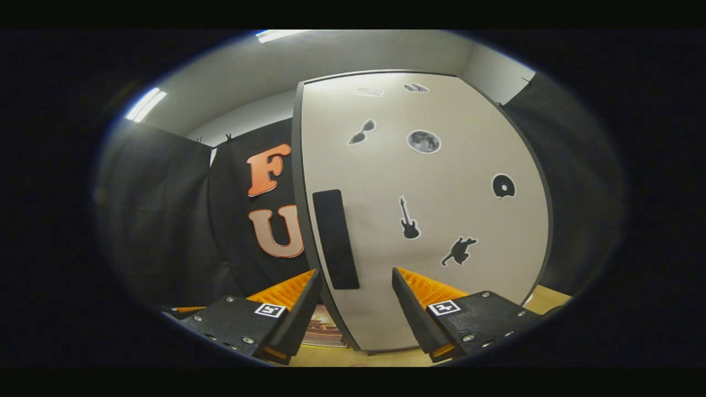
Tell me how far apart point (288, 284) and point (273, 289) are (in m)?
0.014

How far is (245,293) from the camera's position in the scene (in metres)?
0.470

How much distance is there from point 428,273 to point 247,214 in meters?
0.592

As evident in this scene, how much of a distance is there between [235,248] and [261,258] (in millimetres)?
109

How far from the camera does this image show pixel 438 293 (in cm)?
8.7

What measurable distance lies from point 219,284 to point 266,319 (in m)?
0.580

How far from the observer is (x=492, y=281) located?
0.146 m

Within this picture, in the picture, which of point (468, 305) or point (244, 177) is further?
point (244, 177)

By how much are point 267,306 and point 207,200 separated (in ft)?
2.165

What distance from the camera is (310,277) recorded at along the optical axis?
125 millimetres

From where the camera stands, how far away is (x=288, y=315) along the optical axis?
65 mm

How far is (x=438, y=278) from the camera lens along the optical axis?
0.535ft

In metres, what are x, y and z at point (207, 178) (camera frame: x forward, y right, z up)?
(0.494, -0.567, 0.105)

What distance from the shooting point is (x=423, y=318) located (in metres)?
0.062

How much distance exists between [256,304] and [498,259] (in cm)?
24.6

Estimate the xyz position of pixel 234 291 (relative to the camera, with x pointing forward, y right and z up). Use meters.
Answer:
(0.449, -0.439, -0.370)

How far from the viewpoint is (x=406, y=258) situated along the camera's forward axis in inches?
6.82

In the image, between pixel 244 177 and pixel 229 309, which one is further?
pixel 244 177

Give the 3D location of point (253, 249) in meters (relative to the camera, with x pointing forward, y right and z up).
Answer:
(0.518, -0.347, -0.183)

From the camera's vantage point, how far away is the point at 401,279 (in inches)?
4.66
